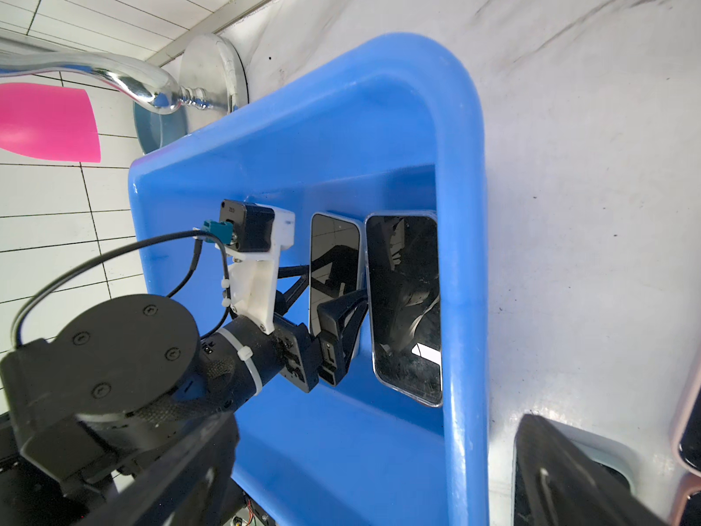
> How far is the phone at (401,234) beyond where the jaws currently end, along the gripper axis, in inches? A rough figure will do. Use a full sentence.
For the fingertips to be even with the phone at (401,234), the arm must advance 6 in.
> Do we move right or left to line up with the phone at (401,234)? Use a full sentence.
To grasp the phone at (401,234), the jaws have to slide right.
